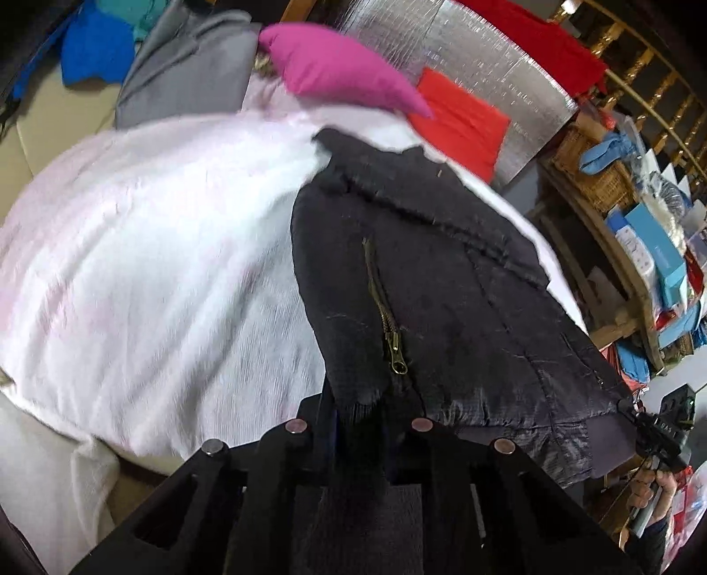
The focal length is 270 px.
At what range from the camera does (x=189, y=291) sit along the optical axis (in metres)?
0.195

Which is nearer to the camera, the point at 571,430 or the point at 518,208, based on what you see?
the point at 571,430

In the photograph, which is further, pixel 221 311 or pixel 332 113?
pixel 332 113

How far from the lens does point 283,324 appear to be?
216 mm

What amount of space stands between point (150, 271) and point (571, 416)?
1.524 ft

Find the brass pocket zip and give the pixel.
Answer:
(389, 332)

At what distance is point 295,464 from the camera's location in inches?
2.51

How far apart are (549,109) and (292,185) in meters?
1.142

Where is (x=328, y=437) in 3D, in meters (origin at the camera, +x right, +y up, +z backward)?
(-0.008, -0.041, -0.076)

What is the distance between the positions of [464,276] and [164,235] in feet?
1.077

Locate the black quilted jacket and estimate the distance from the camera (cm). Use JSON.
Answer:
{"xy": [442, 310], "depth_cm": 24.3}

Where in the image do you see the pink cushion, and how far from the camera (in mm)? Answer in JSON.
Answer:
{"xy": [340, 75], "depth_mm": 380}

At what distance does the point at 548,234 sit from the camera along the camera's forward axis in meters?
1.040

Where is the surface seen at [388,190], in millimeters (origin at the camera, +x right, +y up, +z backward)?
(40, 133, -301)

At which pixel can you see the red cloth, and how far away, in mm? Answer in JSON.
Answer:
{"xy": [460, 120], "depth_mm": 753}

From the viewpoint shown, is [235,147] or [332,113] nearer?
[235,147]

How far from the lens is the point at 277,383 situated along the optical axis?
19.2 cm

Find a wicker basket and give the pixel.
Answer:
(606, 177)

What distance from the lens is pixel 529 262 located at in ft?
1.443

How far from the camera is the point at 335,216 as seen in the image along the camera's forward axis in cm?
24.6

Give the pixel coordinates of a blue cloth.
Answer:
(610, 148)

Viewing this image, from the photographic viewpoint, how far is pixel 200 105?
0.344m

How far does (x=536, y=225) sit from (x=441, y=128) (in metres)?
0.763
